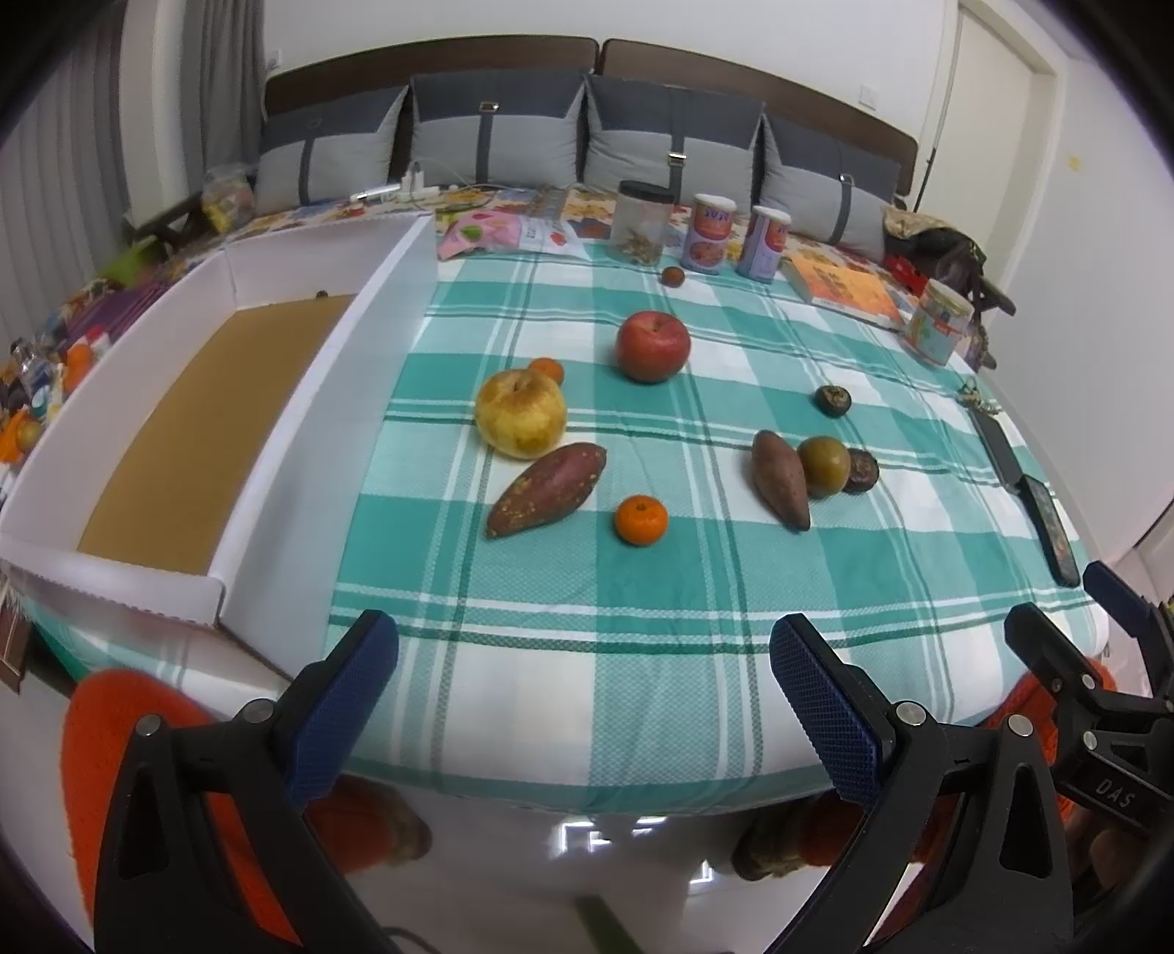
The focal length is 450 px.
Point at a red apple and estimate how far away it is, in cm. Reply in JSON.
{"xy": [654, 343], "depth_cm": 37.3}
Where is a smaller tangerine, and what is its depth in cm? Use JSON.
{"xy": [642, 518], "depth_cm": 27.8}
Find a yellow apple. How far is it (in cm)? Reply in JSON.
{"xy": [519, 412], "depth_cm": 29.8}
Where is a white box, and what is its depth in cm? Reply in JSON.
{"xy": [266, 588], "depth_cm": 16.4}
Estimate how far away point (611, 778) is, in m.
0.20
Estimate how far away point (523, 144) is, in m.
1.08
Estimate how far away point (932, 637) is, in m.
0.25
